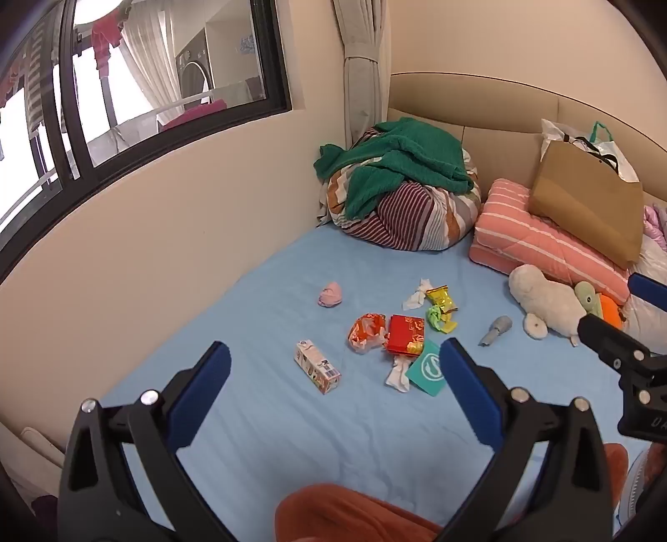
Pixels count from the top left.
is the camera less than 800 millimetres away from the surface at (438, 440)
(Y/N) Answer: Y.
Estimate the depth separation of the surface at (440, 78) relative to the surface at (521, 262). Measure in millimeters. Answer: 244
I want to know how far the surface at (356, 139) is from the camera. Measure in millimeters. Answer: 1031
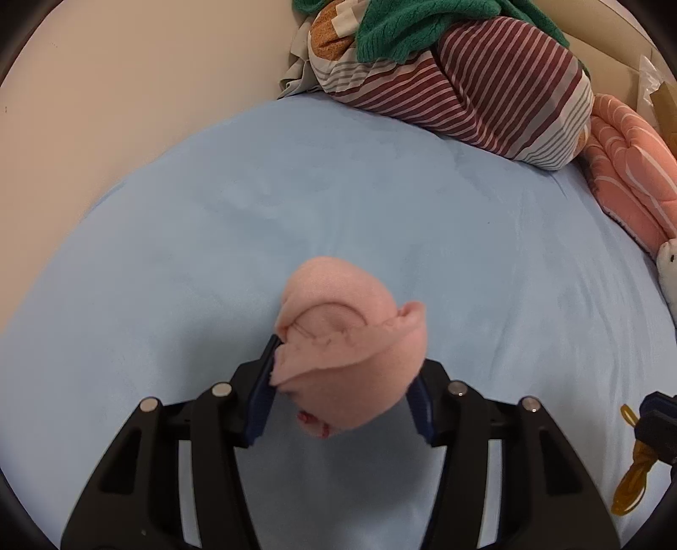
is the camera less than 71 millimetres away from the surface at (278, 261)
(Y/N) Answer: N.
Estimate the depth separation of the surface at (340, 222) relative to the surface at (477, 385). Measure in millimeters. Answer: 72
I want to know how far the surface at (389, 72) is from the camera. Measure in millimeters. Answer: 280
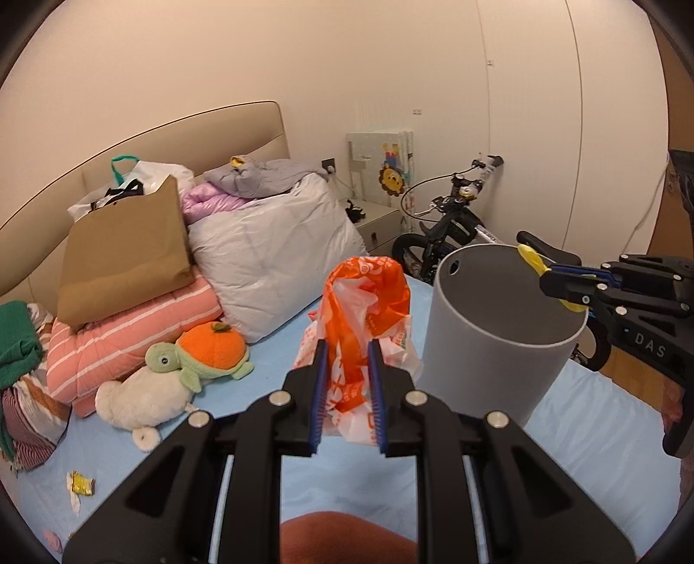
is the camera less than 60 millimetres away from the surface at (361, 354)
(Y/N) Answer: N.
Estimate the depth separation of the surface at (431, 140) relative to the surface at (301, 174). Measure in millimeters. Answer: 348
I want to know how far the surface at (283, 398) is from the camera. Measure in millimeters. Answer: 77
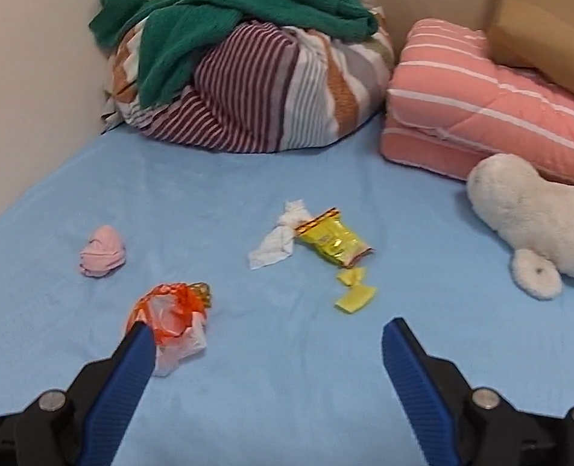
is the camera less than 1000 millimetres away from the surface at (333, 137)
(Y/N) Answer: Y.
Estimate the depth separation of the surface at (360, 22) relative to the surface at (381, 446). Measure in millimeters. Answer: 315
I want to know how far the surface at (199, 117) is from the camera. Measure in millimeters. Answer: 627
